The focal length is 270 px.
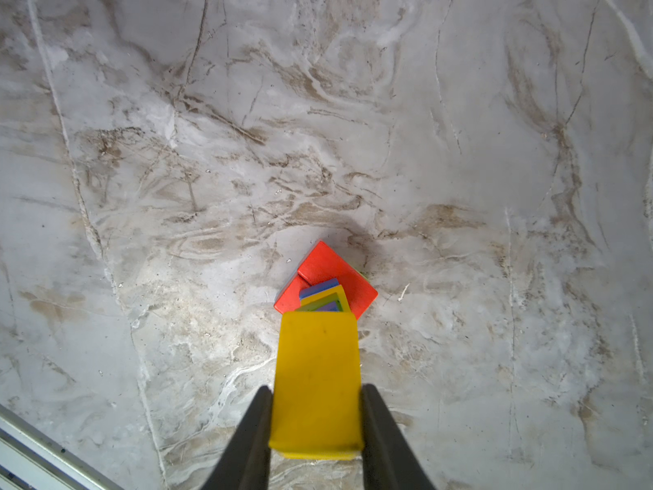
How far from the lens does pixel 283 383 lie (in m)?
0.090

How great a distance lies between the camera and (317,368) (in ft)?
0.306

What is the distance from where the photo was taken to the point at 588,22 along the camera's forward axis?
0.249 m

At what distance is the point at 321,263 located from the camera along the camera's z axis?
0.209 m

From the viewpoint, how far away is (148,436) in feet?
0.850

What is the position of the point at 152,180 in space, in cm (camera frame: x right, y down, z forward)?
(-15.6, -5.4, 23.8)

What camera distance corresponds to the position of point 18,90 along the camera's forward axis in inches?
8.85

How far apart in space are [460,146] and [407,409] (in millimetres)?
237

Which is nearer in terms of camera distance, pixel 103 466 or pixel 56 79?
pixel 56 79

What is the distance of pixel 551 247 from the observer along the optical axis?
10.45 inches

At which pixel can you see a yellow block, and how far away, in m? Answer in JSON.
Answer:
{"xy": [317, 382], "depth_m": 0.091}

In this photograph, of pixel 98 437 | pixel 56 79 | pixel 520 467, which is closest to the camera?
pixel 56 79

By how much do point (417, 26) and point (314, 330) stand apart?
263 mm

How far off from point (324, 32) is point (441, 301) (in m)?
0.249

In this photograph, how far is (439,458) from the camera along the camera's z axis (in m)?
0.278

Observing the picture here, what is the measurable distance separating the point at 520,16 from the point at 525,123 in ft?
0.282

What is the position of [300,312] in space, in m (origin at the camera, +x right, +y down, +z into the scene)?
(-0.010, 0.024, 0.105)

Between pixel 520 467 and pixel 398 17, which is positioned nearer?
pixel 398 17
